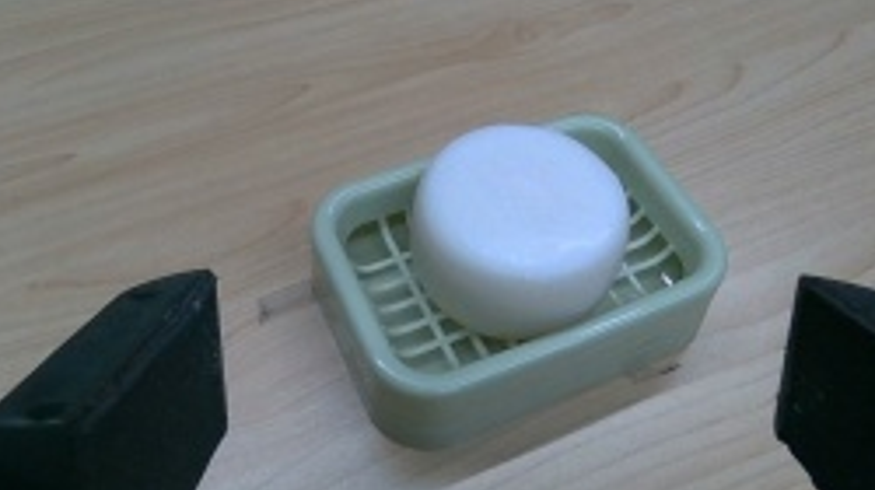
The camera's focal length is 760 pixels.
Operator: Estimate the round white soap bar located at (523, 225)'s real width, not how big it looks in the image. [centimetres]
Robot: 6.4cm
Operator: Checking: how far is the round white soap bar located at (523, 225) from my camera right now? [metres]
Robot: 0.220m
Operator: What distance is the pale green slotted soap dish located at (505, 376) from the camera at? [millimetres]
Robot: 217mm
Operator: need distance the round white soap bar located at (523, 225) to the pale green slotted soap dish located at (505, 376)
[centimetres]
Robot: 4.4cm
